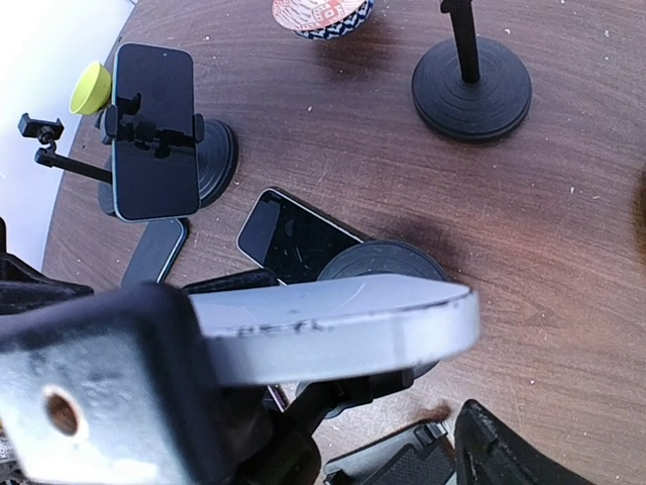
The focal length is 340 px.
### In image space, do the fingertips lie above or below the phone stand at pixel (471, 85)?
Below.

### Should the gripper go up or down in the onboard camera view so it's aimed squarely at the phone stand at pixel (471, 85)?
Up.

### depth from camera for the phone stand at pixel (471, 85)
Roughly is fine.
26 cm.

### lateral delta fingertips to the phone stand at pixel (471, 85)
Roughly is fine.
12 cm right.

